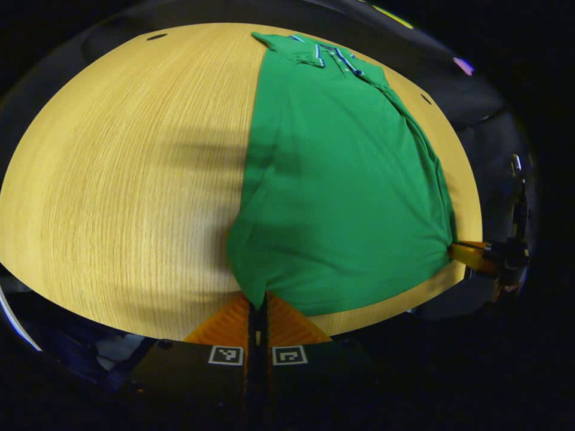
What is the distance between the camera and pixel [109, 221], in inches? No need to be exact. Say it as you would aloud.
Four inches

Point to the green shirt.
[341, 192]

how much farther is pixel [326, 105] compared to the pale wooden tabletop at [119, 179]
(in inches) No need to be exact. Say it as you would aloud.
Three inches

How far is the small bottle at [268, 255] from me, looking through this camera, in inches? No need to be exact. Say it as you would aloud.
Not visible

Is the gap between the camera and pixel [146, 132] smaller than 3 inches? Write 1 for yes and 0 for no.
0

